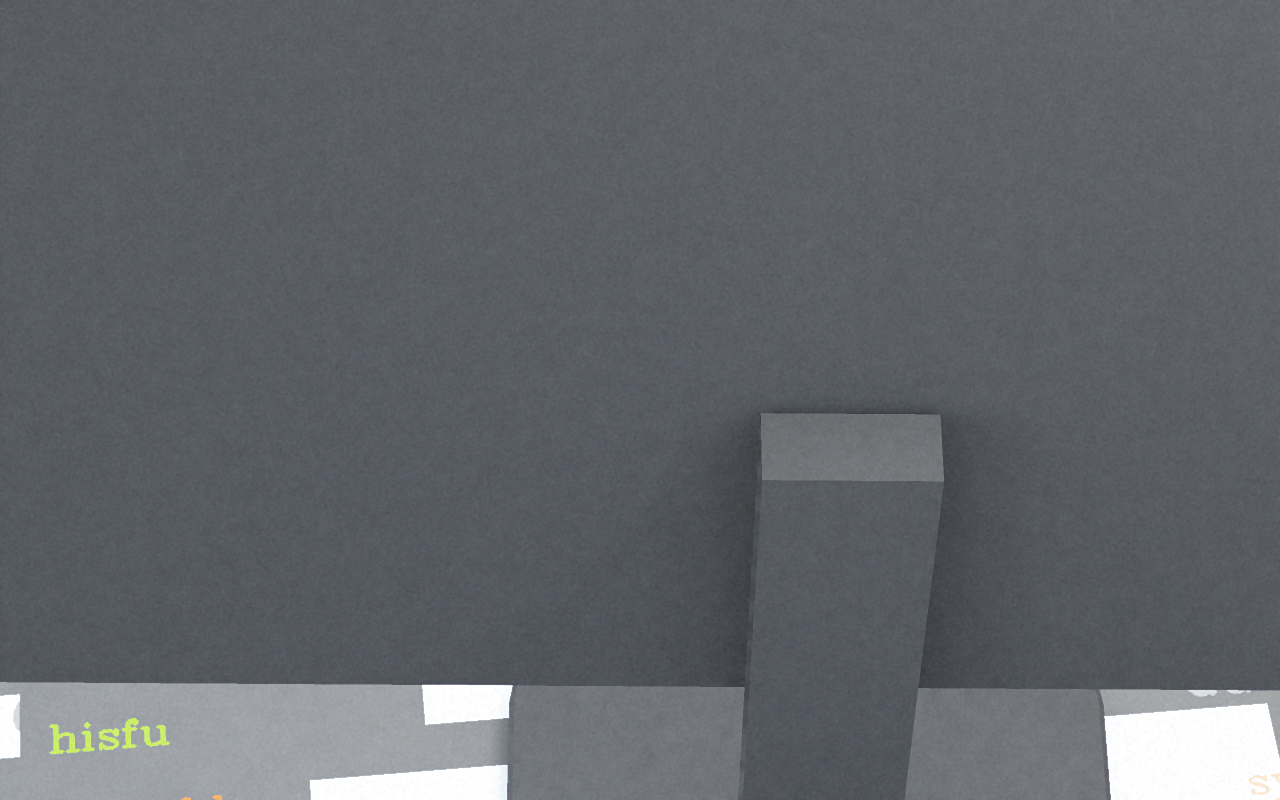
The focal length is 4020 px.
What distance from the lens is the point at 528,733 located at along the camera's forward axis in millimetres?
1476

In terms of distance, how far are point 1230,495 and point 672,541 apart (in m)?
0.178

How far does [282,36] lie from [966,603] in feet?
1.136

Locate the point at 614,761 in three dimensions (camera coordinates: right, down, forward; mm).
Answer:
(-9, 132, 1469)

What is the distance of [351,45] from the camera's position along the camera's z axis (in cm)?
109.4

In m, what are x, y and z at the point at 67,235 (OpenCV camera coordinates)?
(-0.165, -0.048, 1.161)

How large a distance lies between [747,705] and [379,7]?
1.105ft

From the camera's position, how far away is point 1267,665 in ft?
4.420

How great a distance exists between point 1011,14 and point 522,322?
0.193 meters

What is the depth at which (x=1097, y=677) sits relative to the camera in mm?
1353

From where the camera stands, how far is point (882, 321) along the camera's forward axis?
3.917 ft

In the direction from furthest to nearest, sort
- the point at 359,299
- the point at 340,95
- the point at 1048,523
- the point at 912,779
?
1. the point at 912,779
2. the point at 1048,523
3. the point at 359,299
4. the point at 340,95

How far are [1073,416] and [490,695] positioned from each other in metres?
0.341

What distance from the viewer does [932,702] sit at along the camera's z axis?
58.48 inches

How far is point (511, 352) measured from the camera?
120.6cm

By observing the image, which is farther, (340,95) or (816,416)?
(816,416)

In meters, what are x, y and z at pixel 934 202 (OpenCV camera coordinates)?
(0.084, -0.056, 1.149)

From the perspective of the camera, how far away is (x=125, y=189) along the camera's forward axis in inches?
45.05

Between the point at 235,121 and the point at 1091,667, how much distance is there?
387 millimetres

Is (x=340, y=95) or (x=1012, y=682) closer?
(x=340, y=95)

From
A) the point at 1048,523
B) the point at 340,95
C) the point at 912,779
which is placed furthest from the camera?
the point at 912,779

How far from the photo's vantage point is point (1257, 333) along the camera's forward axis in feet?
3.932
